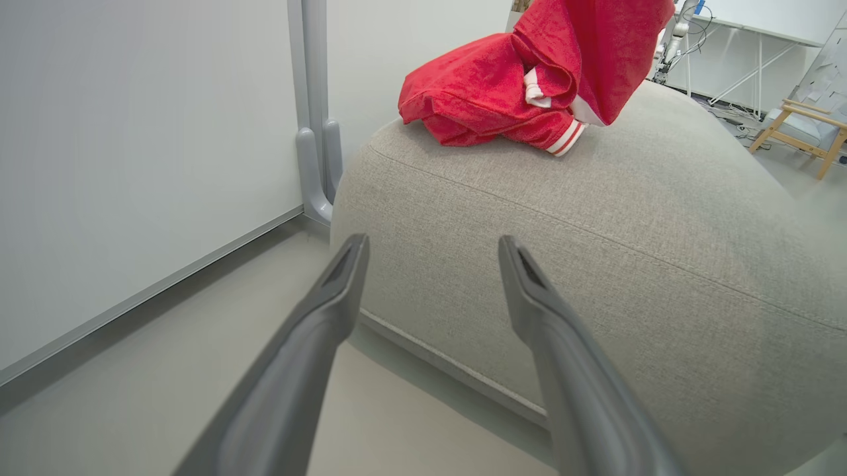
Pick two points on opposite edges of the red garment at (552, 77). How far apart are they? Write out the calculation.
Real size ≈ 24.3 cm
Edges: (406, 77), (644, 77)
Apparent size = 644 - 406 = 238 px
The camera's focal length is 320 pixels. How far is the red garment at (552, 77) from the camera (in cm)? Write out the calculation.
Depth = focal length * real size / apparent size = 320 * 24.3 / 238 = 32.7 cm
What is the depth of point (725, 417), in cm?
25.7
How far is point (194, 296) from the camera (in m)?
0.54
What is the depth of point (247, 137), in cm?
50.8
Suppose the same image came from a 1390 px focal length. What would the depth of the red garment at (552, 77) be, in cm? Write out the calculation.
Depth = focal length * real size / apparent size = 1390 * 24.3 / 238 = 141.9 cm
